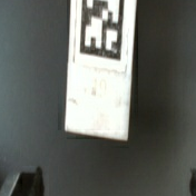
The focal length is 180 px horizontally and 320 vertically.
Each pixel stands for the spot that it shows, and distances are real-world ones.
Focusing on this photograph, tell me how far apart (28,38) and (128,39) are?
2.56 inches

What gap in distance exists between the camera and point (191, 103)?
4.61 inches

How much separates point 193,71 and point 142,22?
0.039 meters

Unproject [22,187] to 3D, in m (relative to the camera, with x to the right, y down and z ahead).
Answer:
(-0.030, 0.020, 0.072)

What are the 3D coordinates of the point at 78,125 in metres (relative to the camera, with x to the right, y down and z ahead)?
(-0.009, 0.007, 0.084)

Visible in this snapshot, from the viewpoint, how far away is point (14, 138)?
0.115 metres

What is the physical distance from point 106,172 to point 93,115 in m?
0.041

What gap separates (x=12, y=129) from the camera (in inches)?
4.50

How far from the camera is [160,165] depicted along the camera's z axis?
11.8 centimetres

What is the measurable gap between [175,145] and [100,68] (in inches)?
2.63

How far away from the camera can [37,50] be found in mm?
112

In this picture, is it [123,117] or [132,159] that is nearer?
[123,117]

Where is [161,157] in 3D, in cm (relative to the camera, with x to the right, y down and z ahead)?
(4.3, 2.3, 11.8)

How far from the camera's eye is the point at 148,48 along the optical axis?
0.375 feet

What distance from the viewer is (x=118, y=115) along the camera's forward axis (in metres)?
0.085

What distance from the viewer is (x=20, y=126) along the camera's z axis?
0.114m

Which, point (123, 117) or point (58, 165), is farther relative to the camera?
point (58, 165)

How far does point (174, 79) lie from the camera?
0.380ft

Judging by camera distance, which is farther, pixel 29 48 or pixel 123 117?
pixel 29 48

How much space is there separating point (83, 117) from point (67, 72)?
35 mm
